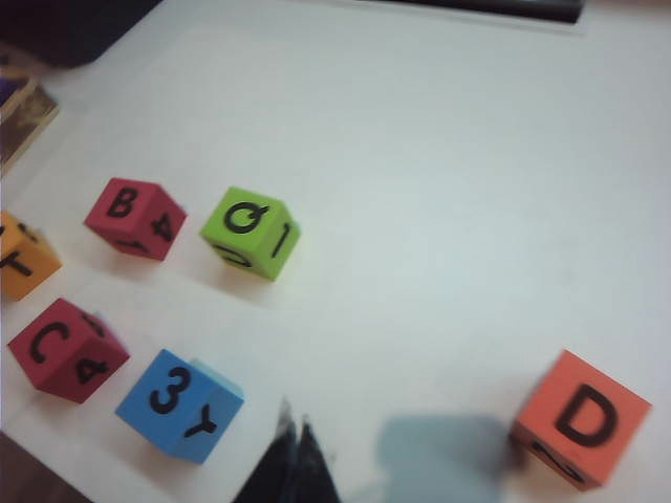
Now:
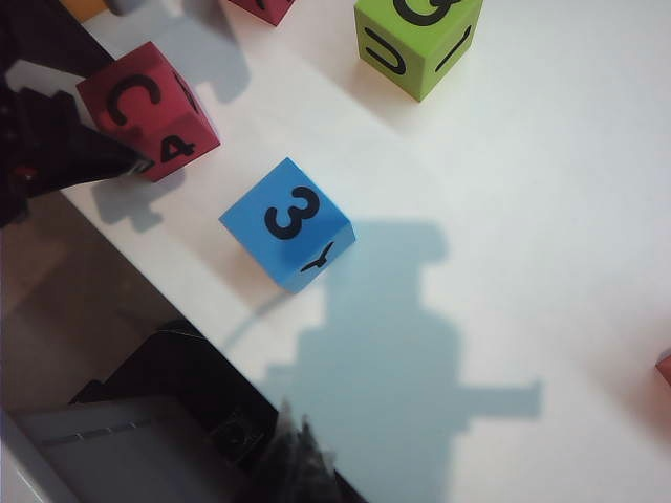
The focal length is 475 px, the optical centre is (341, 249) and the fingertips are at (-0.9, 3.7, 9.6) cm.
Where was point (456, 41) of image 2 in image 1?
[279, 235]
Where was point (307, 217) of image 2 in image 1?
[182, 390]
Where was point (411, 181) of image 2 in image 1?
[279, 340]
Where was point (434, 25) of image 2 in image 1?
[254, 230]
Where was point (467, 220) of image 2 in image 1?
[324, 355]
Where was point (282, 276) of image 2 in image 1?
[167, 444]
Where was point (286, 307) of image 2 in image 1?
[194, 481]
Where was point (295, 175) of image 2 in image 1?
[170, 360]
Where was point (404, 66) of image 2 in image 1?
[248, 261]
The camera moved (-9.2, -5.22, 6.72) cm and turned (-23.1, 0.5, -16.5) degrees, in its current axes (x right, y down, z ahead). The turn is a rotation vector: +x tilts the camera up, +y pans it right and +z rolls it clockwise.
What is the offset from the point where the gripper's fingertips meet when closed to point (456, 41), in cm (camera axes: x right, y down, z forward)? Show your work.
In image 1: (279, 235)
Lens distortion: small
Corrected for the turn = (279, 235) rotated by (23.1, -0.5, 16.5) degrees = (305, 12)
Disparity in x = 305 − 456 = -151 px
Pixels from centre = 305 − 341 = -36 px
Depth = (focal length × move right − pixels from centre × move ahead) / disparity = (475 × (-9.2) − (-36) × 6.72) / (-151) = (-4370 − (-241.92)) / (-151) = -4128.08 / (-151) = 27.3 cm
Right of the camera = (x − centre x) × depth / focal length = (456 − 341) × 27.3 / 475 = 6.6 cm
Down from the camera = (y − centre y) × depth / focal length = (41 − 249) × 27.3 / 475 = -12.0 cm
Offset = (right, down, depth) − fingertips = (6.6, -12.0, 27.3) − (-0.9, 3.7, 9.6) = (7.5, -15.7, 17.7) cm
Between the fingers? no
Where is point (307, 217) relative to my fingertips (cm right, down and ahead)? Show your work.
In image 1: (182, 390)
Lens distortion: small
Corrected for the turn = (182, 390) rotated by (23.1, -0.5, 16.5) degrees = (174, 146)
Disparity in x = 174 − 307 = -133 px
Pixels from centre = 174 − 341 = -167 px
Depth = (focal length × move right − pixels from centre × move ahead) / disparity = (475 × (-9.2) − (-167) × 6.72) / (-133) = (-4370 − (-1122.24)) / (-133) = -3247.76 / (-133) = 24.4 cm
Right of the camera = (x − centre x) × depth / focal length = (307 − 341) × 24.4 / 475 = -1.7 cm
Down from the camera = (y − centre y) × depth / focal length = (217 − 249) × 24.4 / 475 = -1.6 cm
Offset = (right, down, depth) − fingertips = (-1.7, -1.6, 24.4) − (-0.9, 3.7, 9.6) = (-0.8, -5.3, 14.8) cm
Between the fingers? no
